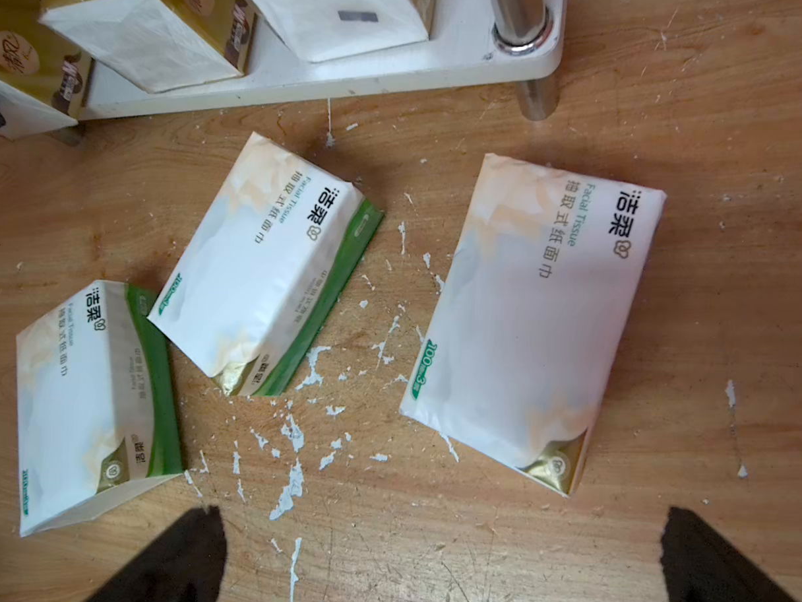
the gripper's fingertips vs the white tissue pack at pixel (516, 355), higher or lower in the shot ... lower
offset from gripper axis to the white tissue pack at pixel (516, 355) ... 3.0 cm to the right; 2.9 cm down
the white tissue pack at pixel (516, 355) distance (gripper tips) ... 11.3 cm
